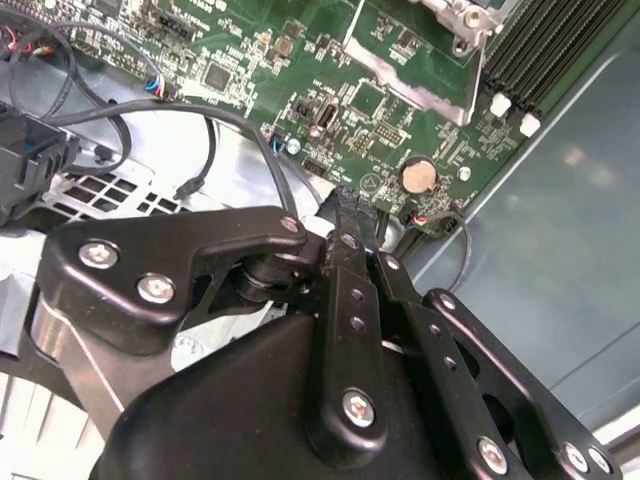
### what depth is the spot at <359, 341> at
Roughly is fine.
8 centimeters

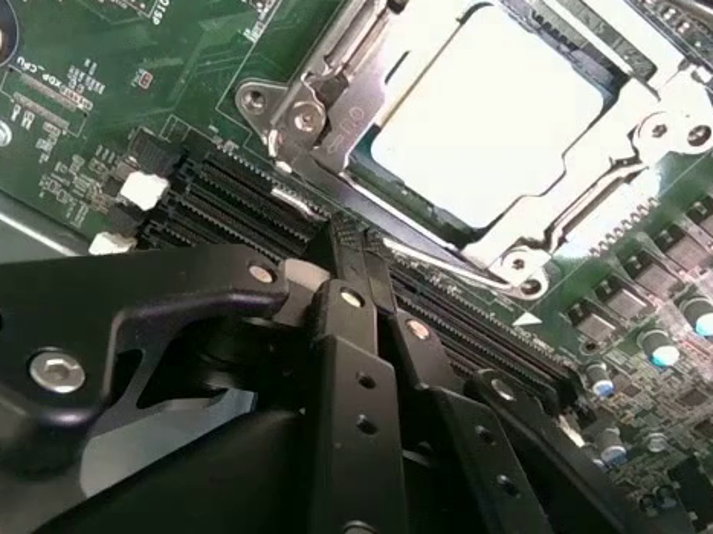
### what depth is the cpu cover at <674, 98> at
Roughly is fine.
15 centimeters

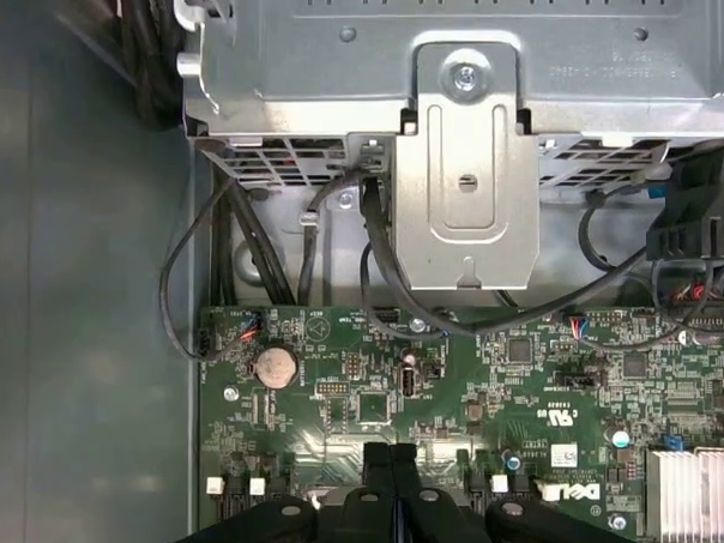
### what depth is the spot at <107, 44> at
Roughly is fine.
15 centimeters

